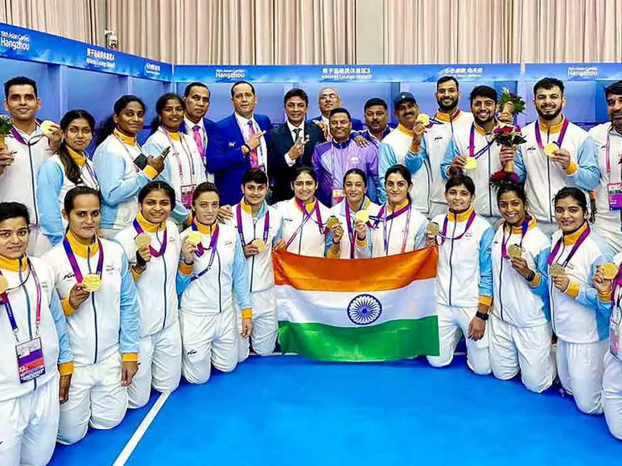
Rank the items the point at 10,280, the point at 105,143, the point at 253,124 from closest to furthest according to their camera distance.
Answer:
the point at 10,280 < the point at 105,143 < the point at 253,124

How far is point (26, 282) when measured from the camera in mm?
3923

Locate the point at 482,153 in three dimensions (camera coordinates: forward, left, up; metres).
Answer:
(5.96, -1.47, 0.69)

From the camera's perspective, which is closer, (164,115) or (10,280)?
(10,280)

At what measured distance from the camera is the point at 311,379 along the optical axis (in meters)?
5.62

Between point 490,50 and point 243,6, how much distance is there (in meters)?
4.99

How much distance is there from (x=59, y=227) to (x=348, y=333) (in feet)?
8.15

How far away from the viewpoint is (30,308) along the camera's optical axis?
391 centimetres

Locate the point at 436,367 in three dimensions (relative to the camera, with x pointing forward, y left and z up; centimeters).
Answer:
(592, -107, -115)

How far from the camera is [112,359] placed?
189 inches

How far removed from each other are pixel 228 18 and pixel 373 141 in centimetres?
794

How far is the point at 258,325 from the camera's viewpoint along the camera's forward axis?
6.23 meters

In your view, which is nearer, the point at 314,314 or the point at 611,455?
the point at 611,455

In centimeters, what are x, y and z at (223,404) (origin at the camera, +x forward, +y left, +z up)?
(516, 64, -126)

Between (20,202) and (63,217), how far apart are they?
46 centimetres

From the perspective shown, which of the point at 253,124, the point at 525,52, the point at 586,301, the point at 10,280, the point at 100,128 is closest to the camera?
the point at 10,280

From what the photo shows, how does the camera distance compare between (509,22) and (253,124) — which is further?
(509,22)

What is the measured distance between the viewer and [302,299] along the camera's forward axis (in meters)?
6.03

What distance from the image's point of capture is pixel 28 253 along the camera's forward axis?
17.6 feet

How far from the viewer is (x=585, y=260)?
15.8 feet

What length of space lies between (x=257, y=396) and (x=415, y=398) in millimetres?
1194

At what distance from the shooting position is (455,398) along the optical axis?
5.22 m

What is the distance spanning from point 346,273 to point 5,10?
7.46 meters
